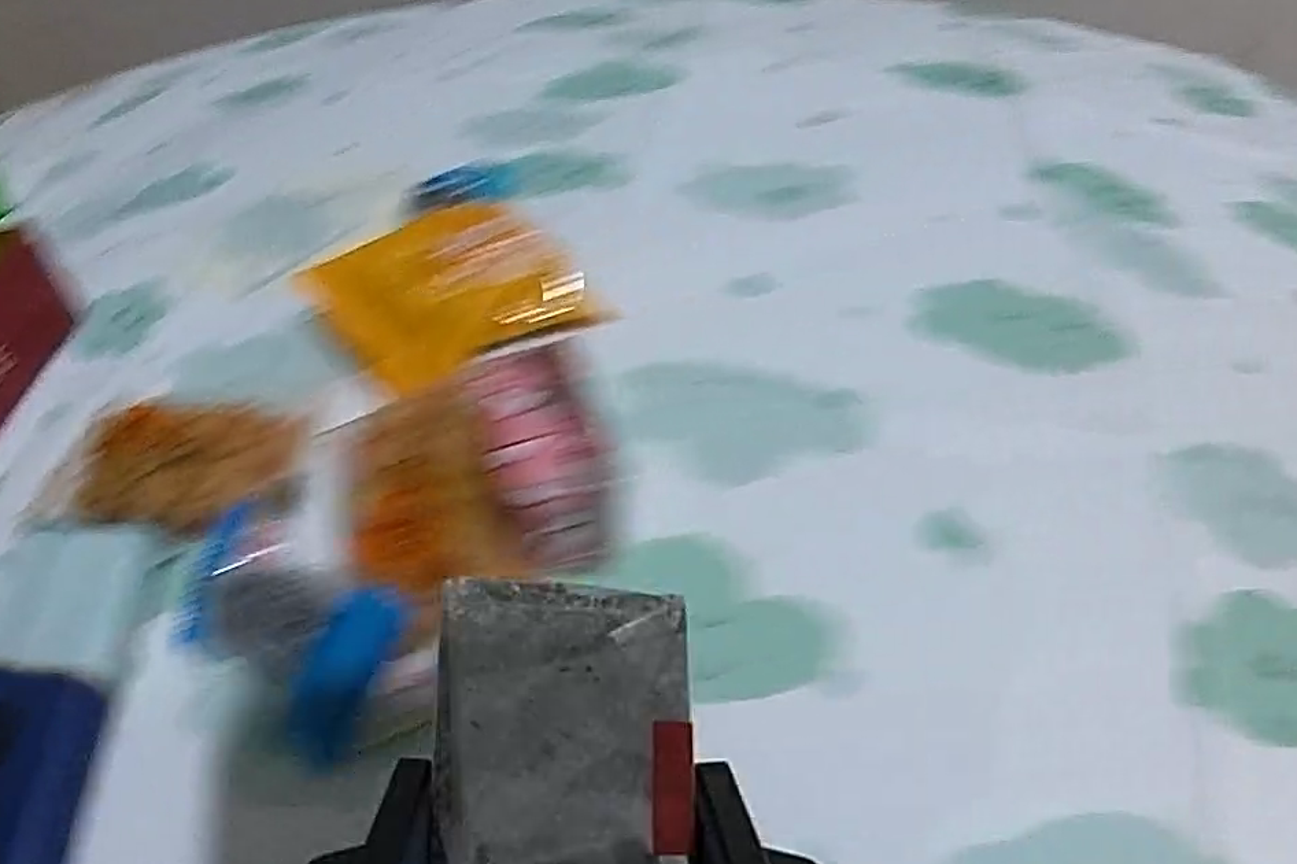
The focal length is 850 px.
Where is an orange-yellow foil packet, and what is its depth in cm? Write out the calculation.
Pixel: (455, 281)
Endpoints: (339, 334), (561, 247)
Apparent span = sqrt((561 - 339)**2 + (334 - 247)**2) = 238 px
Real span ~ 7.2 cm
Distance from the camera = focal length * real span / apparent span = 850 * 7.2 / 238 = 25.7 cm
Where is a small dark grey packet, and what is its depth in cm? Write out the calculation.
Pixel: (555, 678)
Endpoints: (435, 797), (651, 805)
Apparent span = sqrt((651 - 435)**2 + (805 - 797)**2) = 216 px
Real span ~ 2.6 cm
Distance from the camera = focal length * real span / apparent span = 850 * 2.6 / 216 = 10.2 cm
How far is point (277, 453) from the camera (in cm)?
22.2
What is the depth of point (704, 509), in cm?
20.6
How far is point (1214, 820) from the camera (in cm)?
13.6
